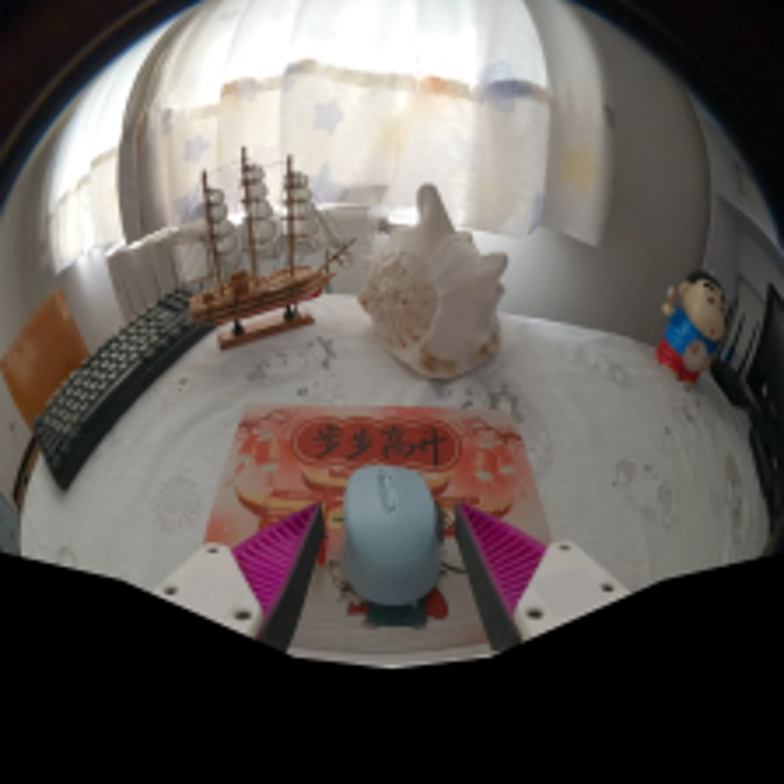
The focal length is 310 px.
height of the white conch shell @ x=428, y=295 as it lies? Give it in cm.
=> 15.8
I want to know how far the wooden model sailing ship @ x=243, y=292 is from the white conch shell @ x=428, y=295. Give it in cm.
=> 20.6
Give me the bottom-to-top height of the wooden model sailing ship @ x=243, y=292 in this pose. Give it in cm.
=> 19.7
